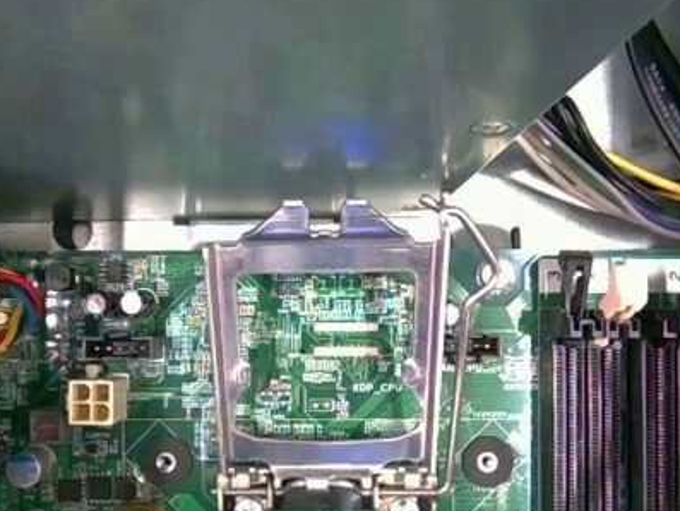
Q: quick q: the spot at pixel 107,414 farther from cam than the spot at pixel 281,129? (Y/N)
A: Y
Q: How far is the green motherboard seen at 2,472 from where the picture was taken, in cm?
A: 15.0
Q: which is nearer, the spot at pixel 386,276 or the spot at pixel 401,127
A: spot at pixel 401,127
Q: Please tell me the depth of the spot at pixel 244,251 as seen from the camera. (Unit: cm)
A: 13.4
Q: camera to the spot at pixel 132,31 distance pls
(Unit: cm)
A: 6.3
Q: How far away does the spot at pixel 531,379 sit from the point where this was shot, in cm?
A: 16.1
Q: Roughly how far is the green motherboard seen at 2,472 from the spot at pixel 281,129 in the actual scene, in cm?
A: 11.3
